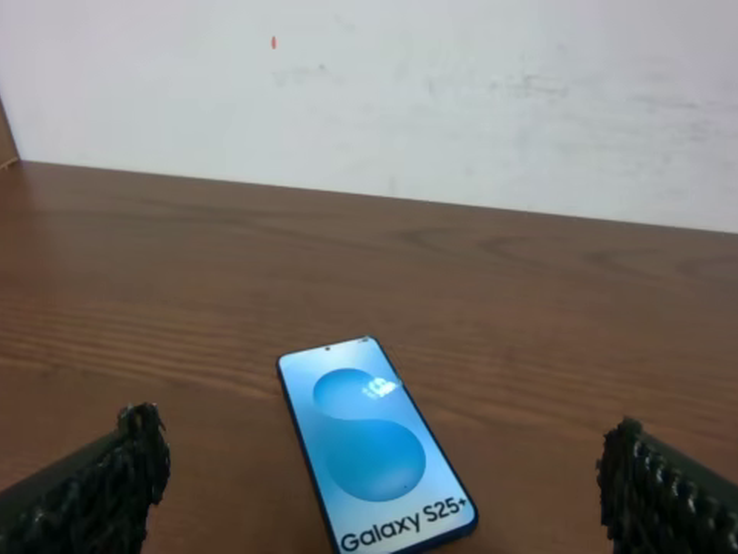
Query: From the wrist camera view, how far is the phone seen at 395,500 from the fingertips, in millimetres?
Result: 182 millimetres
